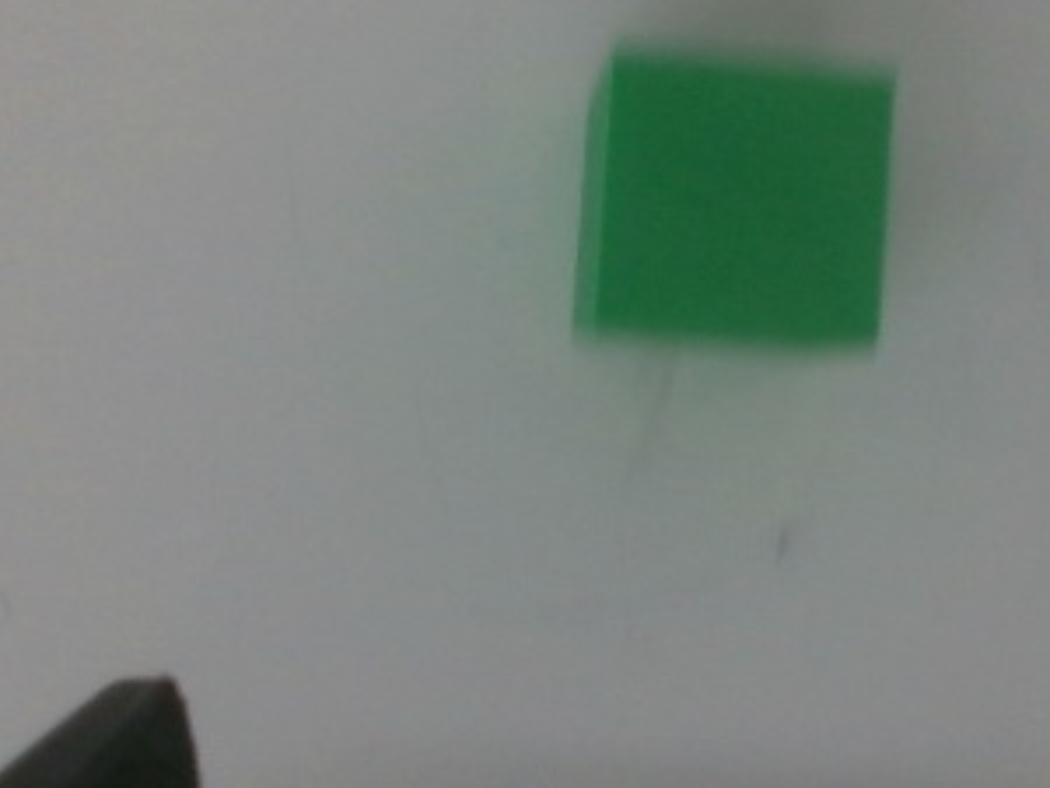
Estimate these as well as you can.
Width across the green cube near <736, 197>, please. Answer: 52 mm
